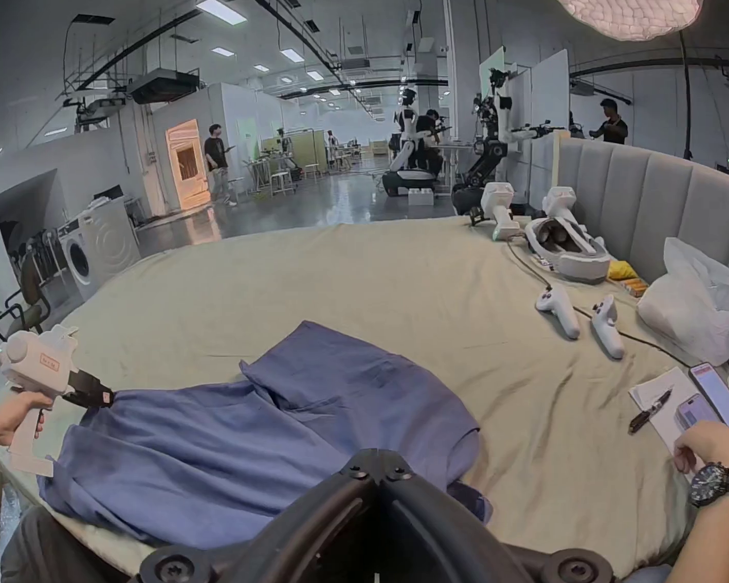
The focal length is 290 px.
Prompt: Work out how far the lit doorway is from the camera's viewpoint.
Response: roughly 6.37 m

